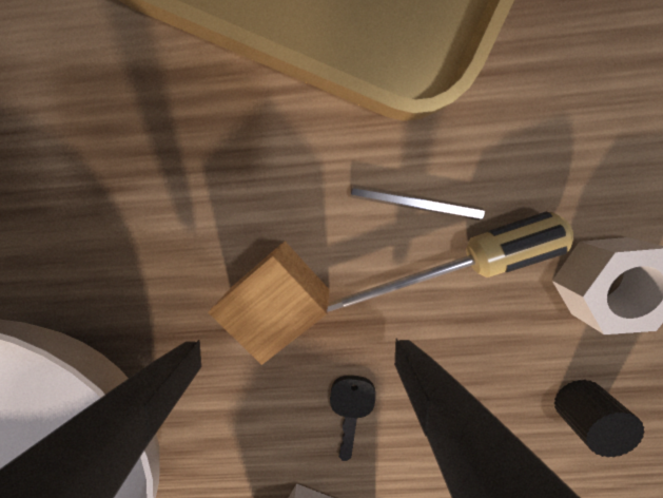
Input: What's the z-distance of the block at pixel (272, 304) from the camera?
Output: 5.1 inches
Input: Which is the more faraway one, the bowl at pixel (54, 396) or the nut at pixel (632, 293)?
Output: the bowl
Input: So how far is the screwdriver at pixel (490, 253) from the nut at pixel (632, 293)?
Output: 3.1 inches
